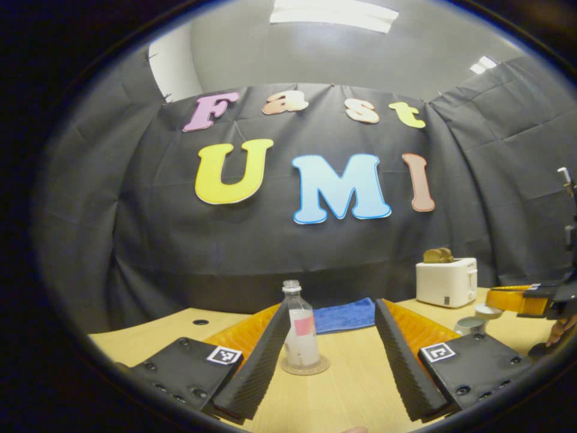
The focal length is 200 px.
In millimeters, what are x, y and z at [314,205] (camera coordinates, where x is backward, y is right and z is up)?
(-681, 93, 43)

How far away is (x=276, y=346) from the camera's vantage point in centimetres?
9.7

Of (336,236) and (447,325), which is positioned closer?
(447,325)

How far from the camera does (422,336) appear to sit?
0.064m

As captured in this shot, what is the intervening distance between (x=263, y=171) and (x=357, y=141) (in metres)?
0.440

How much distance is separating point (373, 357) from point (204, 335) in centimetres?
46.1

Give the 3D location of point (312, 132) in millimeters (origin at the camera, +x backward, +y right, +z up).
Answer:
(-787, 91, 434)

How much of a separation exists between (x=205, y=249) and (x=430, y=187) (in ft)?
3.277

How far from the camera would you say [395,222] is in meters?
0.651

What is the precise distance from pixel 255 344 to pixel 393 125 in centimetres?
107.4

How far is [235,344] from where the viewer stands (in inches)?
3.14

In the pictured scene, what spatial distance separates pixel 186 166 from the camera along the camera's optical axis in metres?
0.789

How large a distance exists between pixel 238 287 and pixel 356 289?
0.426 m

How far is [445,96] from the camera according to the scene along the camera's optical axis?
2.367 feet

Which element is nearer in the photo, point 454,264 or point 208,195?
point 454,264

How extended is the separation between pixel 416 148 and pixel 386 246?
23.30 inches

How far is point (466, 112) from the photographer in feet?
1.944

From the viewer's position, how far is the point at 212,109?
912 mm

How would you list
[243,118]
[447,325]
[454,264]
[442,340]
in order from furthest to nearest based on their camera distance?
[243,118], [454,264], [447,325], [442,340]

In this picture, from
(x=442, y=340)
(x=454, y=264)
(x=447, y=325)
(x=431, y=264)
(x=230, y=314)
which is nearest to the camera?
(x=442, y=340)

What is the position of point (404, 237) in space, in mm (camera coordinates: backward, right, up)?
(-637, 441, -95)

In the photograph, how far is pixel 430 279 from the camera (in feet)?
1.561

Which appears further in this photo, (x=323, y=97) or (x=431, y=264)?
(x=323, y=97)
